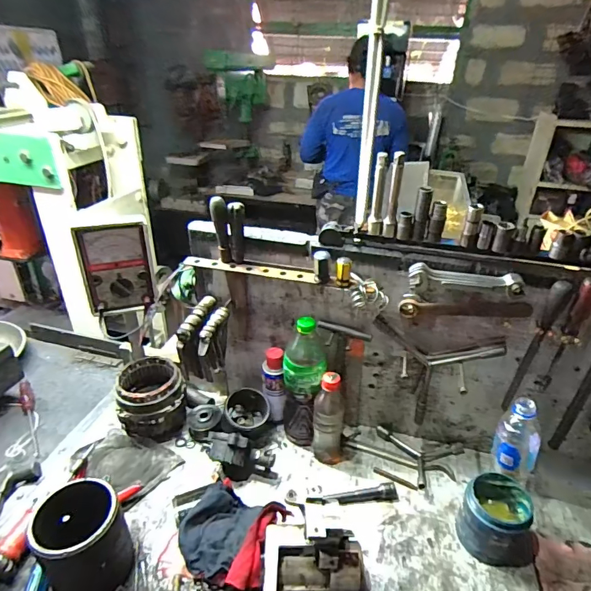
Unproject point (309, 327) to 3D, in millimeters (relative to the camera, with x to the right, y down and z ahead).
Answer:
(23, 55, 716)

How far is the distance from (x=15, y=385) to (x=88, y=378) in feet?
0.498

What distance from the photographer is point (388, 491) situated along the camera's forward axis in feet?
2.368

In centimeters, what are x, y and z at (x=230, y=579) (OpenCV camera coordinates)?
(-8.2, 36.0, 53.6)

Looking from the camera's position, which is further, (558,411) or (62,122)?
(62,122)

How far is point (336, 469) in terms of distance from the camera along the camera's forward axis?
775mm

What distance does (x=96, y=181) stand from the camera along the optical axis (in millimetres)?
1478

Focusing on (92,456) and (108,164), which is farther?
(108,164)

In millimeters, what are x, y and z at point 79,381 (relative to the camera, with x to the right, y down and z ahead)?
(-524, 208, 1026)

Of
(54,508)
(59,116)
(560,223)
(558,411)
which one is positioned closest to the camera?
(54,508)

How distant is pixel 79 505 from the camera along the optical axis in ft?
2.118

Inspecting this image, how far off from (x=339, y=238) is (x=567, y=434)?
1.636ft

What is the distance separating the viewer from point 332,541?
0.532m

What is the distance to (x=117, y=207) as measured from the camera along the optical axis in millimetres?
1225

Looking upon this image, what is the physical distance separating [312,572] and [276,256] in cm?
46.5

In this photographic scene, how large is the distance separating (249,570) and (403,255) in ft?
1.601

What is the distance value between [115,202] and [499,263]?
3.392 feet

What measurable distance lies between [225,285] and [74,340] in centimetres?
57.0

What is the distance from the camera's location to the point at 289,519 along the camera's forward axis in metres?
0.625

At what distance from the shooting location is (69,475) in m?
0.757

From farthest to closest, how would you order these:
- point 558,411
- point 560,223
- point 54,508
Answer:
1. point 560,223
2. point 558,411
3. point 54,508

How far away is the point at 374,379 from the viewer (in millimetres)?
803

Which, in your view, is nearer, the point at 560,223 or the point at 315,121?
the point at 560,223
